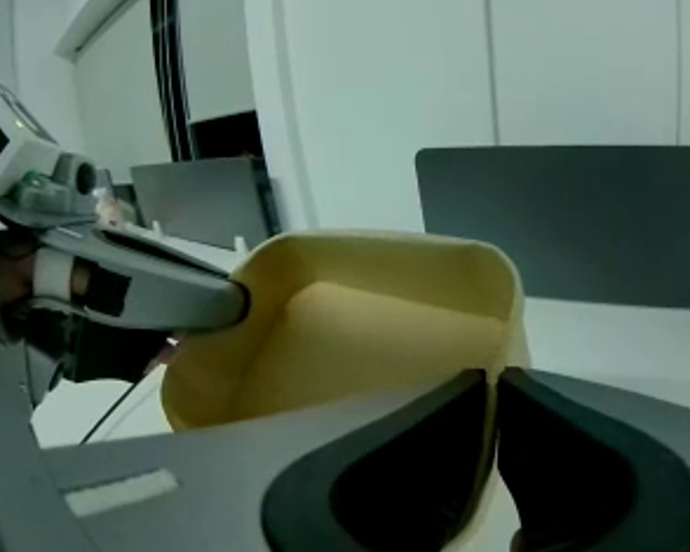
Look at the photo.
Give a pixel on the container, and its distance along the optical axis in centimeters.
x=355, y=322, 19 cm

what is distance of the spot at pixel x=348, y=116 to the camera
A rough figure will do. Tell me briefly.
Looks like 70 cm.

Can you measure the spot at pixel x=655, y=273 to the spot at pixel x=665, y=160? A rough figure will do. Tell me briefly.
About 17 cm.

